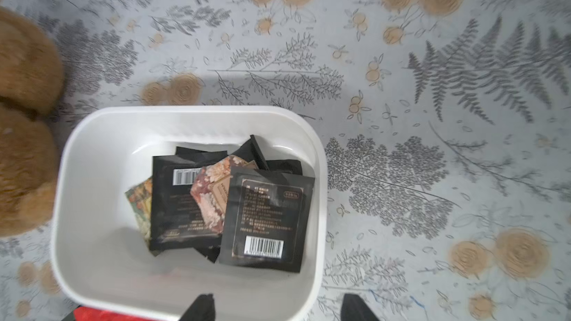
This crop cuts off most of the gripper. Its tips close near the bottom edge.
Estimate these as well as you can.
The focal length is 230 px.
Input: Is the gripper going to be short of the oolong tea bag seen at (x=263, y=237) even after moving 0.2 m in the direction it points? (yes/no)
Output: No.
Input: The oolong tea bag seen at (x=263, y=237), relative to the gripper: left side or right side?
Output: left
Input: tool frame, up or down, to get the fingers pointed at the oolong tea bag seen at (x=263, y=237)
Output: Down.
